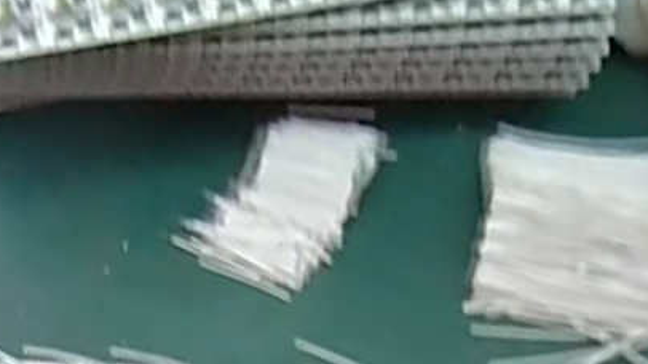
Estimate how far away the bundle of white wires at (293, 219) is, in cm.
44.6
